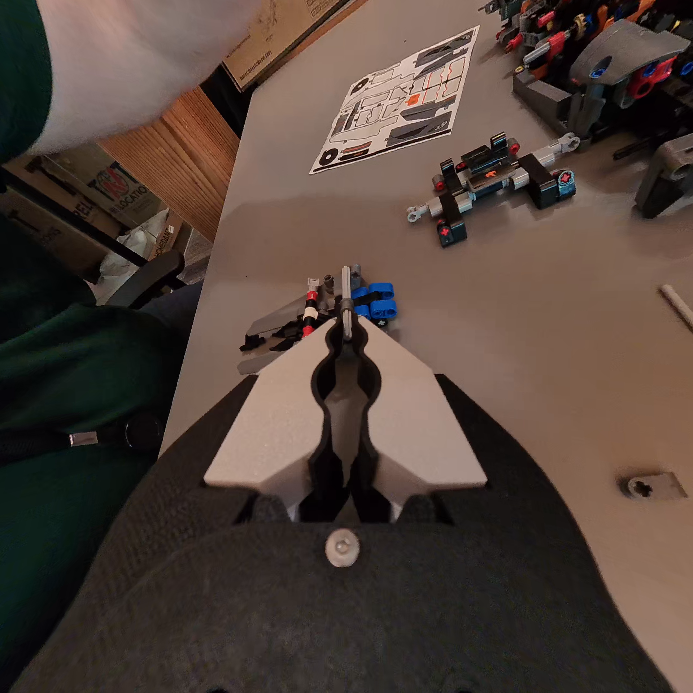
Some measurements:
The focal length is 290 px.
<question>How much more distant than the point at [530, 411] is the point at [552, 55]?</question>
<answer>6.5 centimeters.</answer>
<question>Calculate the distance from the point at [530, 411] to the point at [587, 85].</question>
<answer>17.2 centimeters.</answer>
<question>Roughly how far is the small blue-and-black lego assembly at [383, 309] from the grey table at [487, 337] in the actual scene?</question>
<answer>5.8 centimeters.</answer>
<question>Does the camera see the point at [397, 639] from a shorter distance than the grey table at [487, 337]? Write 1 for yes and 0 for no.</question>
<answer>1</answer>
<question>Estimate the distance that separates the point at [656, 156] and the point at [480, 108].</question>
<answer>15.8 centimeters.</answer>
